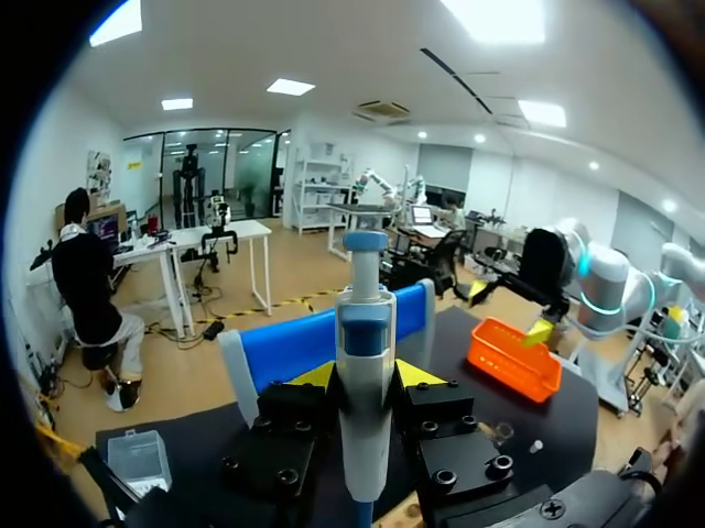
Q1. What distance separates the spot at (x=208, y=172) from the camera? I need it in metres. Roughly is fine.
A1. 4.1

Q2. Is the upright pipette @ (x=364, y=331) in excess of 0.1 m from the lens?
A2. no

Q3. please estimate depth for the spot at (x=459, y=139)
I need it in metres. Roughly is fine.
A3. 4.1

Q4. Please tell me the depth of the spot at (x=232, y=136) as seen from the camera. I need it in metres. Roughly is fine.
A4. 4.1

